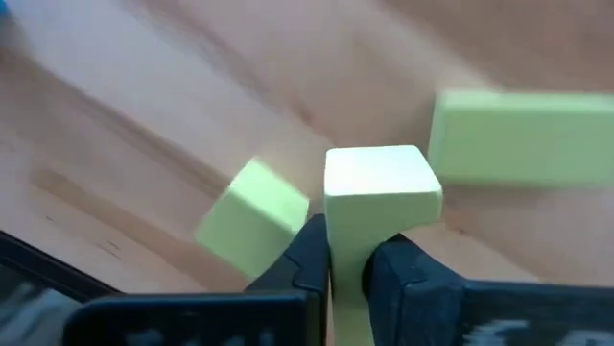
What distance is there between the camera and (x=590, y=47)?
0.105 metres

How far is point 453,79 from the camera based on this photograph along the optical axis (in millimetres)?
112

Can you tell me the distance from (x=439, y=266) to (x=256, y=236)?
0.228ft

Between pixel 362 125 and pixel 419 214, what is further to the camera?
pixel 362 125

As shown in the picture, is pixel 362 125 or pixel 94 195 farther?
pixel 94 195

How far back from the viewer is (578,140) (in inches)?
4.20

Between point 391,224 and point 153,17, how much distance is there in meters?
0.113

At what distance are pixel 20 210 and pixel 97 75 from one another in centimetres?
8.7

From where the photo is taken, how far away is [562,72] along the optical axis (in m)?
0.108

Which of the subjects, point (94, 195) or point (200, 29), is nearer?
point (200, 29)

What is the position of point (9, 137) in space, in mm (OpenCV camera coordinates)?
(-137, -16, 139)

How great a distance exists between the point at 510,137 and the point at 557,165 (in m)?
0.021

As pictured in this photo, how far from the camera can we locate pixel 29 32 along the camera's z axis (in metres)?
0.122

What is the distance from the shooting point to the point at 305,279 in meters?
0.063

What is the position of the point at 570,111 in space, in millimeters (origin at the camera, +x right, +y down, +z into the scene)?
(87, -21, 104)

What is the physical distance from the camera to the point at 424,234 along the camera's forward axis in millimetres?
135

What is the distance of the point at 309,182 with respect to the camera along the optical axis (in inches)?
5.18
